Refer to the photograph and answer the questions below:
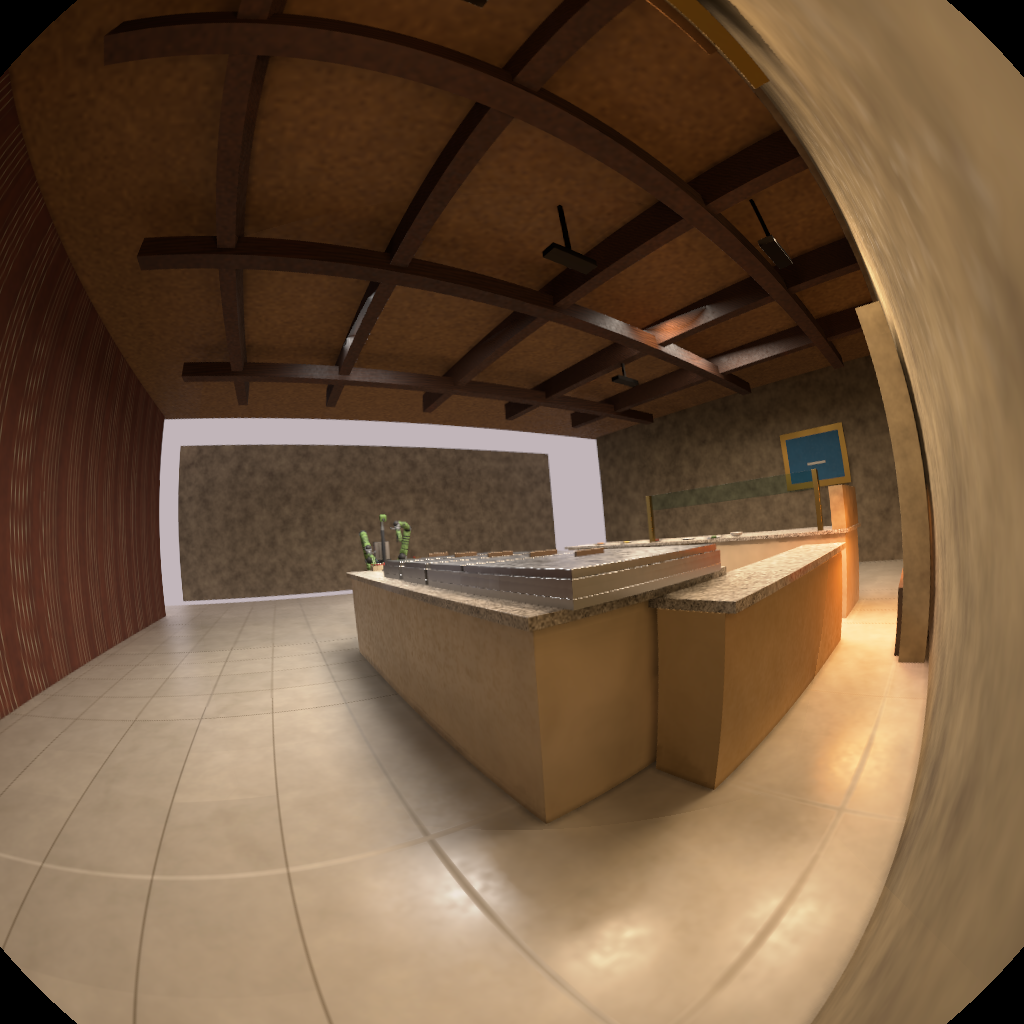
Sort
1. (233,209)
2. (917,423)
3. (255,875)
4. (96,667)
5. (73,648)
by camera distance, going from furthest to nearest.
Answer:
(96,667) > (73,648) > (917,423) > (233,209) > (255,875)

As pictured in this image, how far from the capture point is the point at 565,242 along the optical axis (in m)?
3.054

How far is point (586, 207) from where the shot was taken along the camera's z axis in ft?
10.196

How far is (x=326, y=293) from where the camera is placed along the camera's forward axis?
13.363 ft

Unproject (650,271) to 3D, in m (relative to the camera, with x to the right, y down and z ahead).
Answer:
(1.704, -2.959, 4.177)

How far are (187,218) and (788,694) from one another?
602.3 centimetres

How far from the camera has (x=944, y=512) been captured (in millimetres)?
951

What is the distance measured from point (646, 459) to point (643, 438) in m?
0.640

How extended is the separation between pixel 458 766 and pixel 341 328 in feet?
17.883

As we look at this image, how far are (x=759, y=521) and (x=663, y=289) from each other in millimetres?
6367

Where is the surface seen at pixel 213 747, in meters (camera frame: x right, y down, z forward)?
(-1.885, 1.488, 1.758)

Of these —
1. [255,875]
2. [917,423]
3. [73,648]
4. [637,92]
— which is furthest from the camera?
[73,648]

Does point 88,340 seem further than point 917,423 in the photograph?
Yes

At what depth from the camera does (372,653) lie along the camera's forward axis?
3716 millimetres

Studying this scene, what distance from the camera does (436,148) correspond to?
2.272 m

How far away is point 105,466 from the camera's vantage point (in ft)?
11.972

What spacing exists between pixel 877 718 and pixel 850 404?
7926 mm

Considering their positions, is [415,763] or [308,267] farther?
[308,267]

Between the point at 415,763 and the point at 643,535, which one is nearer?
the point at 415,763

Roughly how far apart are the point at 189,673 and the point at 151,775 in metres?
2.261

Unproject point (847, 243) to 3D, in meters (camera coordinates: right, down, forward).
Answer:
(3.884, -3.109, 2.781)

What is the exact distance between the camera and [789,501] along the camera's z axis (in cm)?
776.8

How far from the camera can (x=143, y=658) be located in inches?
127.94
